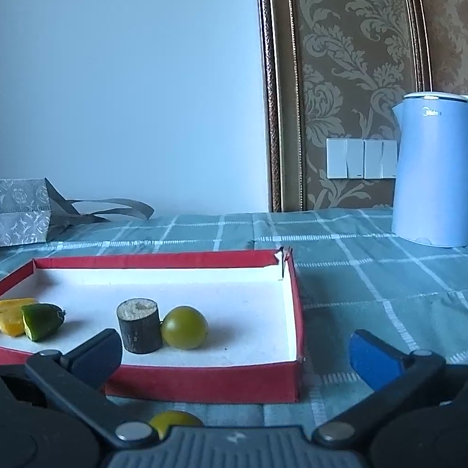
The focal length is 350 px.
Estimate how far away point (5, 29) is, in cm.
66.9
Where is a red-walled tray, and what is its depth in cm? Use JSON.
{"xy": [204, 376], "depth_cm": 19.7}
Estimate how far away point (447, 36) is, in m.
0.67
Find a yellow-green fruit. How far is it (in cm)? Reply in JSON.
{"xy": [186, 418], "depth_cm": 16.3}
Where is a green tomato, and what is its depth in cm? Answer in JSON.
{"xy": [184, 326], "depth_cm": 25.5}
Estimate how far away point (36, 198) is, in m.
0.54
